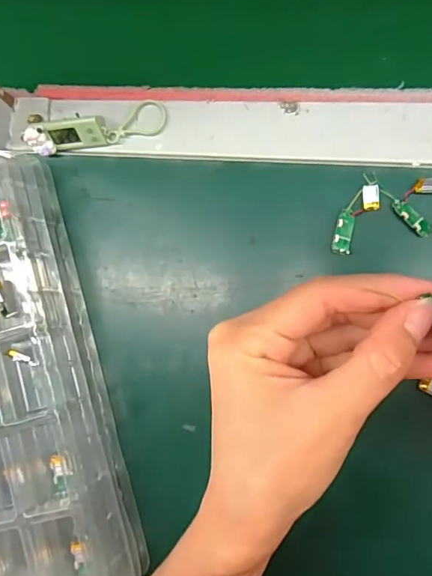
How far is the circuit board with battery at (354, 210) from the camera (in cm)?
29.3
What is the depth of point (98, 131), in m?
0.318
